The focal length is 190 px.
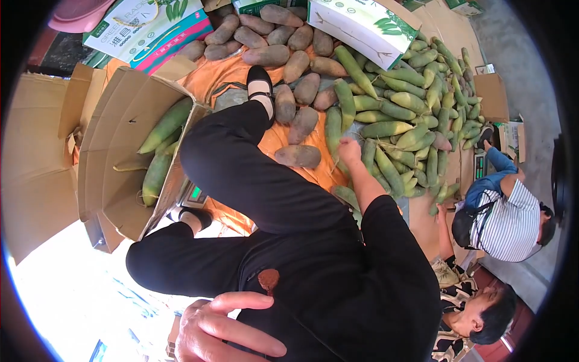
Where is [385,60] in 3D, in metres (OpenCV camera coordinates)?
(0.338, -0.400, 0.453)

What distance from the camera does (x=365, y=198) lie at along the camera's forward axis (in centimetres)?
38.2

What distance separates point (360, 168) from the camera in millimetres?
443

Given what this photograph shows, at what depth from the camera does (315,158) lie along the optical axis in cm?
63.1

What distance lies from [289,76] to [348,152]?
33.5 cm

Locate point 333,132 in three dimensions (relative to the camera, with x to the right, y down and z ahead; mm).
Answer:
(176, -168, 633)

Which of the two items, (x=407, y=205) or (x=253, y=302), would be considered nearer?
(x=253, y=302)

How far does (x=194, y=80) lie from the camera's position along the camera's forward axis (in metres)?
0.563

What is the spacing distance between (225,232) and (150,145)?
47.3cm

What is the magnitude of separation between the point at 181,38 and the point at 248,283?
0.777 metres

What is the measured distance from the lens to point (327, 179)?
28.03 inches

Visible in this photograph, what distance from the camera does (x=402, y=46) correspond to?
1.179 feet

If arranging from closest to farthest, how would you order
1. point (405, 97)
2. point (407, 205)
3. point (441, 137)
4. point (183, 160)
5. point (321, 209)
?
point (183, 160), point (321, 209), point (405, 97), point (441, 137), point (407, 205)

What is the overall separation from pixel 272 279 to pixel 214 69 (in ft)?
2.261

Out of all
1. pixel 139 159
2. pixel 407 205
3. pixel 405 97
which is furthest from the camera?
pixel 407 205

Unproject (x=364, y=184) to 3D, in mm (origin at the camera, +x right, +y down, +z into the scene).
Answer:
(184, 9, 397)

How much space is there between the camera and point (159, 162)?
384 millimetres

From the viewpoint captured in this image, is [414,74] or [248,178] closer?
[248,178]

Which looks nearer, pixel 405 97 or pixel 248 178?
pixel 248 178

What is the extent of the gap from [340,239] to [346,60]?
58.8 centimetres

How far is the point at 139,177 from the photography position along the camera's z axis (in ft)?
1.436

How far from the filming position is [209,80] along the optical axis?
57.1 centimetres

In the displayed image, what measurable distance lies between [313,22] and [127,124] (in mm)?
672
